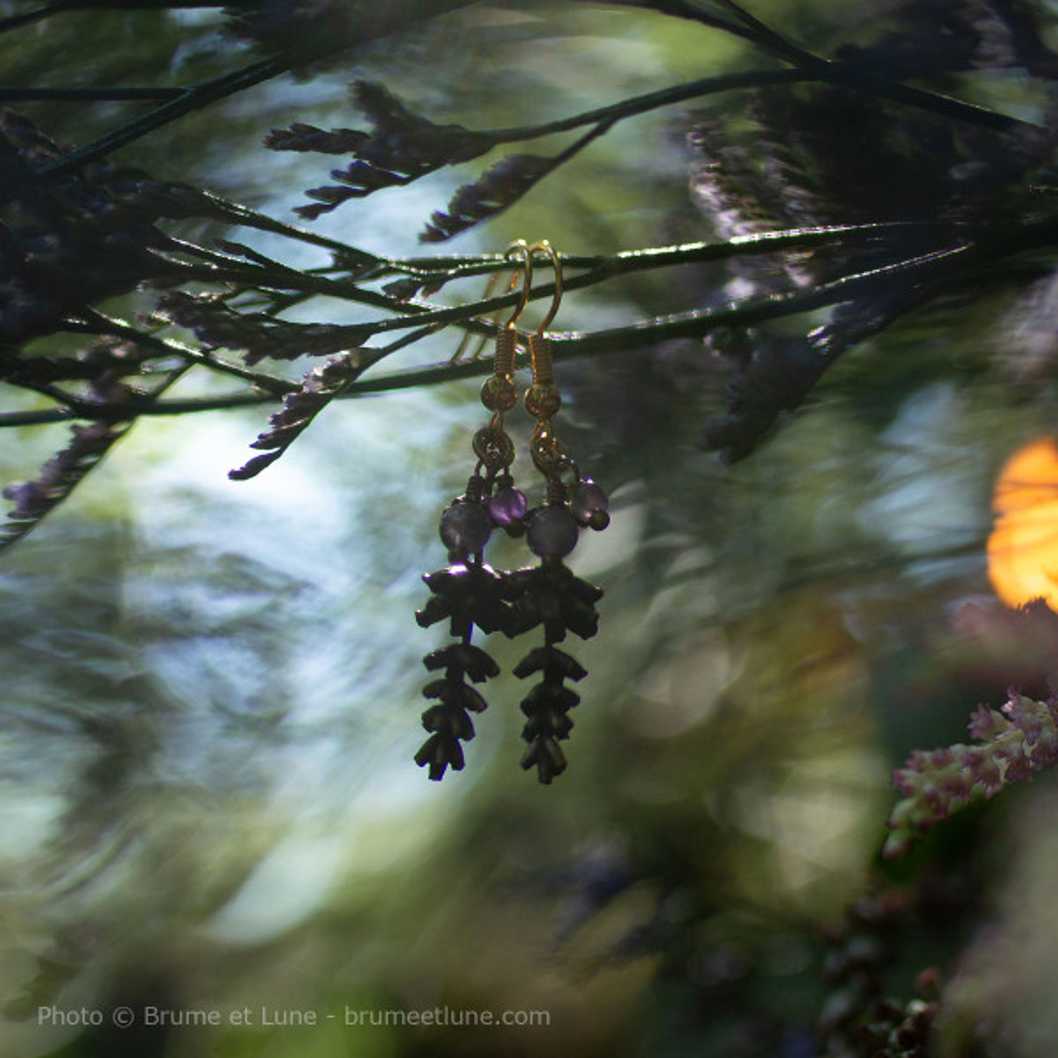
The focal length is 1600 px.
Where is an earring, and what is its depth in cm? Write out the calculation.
Position in the image: (552, 575)
Endpoints: (547, 782), (552, 253)
Size in the image = √((552 − 547)² + (782 − 253)²) = 529 px
True size ≈ 5.2 cm
Depth = focal length × true size / size in the image = 1600 × 5.2 / 529 = 15.7 cm
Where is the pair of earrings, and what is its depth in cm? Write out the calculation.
Position in the image: (515, 589)
Endpoints: (457, 769), (542, 245)
Size in the image = √((542 − 457)² + (769 − 245)²) = 531 px
True size ≈ 5.3 cm
Depth = focal length × true size / size in the image = 1600 × 5.3 / 531 = 16.0 cm
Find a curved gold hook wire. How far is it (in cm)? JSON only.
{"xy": [558, 283], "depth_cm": 16.2}
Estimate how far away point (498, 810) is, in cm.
21.1
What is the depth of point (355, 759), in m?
0.21
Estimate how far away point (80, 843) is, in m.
0.20
